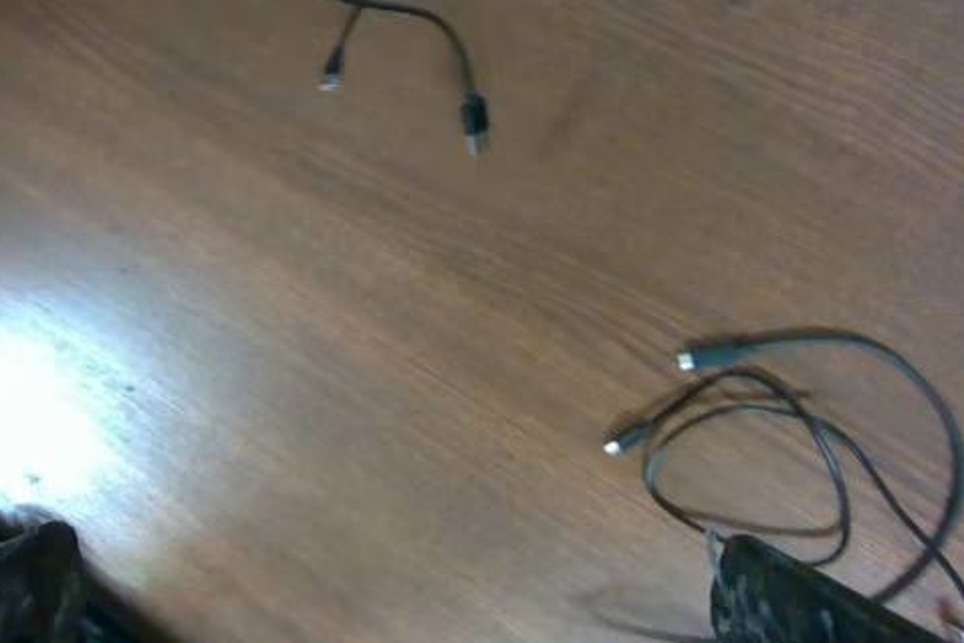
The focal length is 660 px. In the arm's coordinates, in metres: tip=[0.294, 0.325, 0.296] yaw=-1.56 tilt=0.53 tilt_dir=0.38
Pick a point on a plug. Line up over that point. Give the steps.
Plug: pixel (474, 105)
Spot straight below the gripper: (511, 415)
Error right in the image ~ -0.022 m
Error up in the image ~ 0.189 m
Image right, in the arm's axes = (cos(yaw), sin(yaw)) = (cos(-1.56), sin(-1.56)) = (0.011, -1.000)
Image up, in the arm's axes = (-sin(yaw), cos(yaw)) = (1.000, 0.011)
Move = error right * image right + error up * image up = -0.022 * (0.011, -1.000) + 0.189 * (1.000, 0.011) = (0.189, 0.024) m
Goal = tip + move = (0.294, 0.325) + (0.189, 0.024) = (0.483, 0.349) m
Length of the move = sqrt(0.189**2 + 0.024**2) = 0.191 m
Lined up already (within 0.02 m)? 0.191 >= 0.02, so no
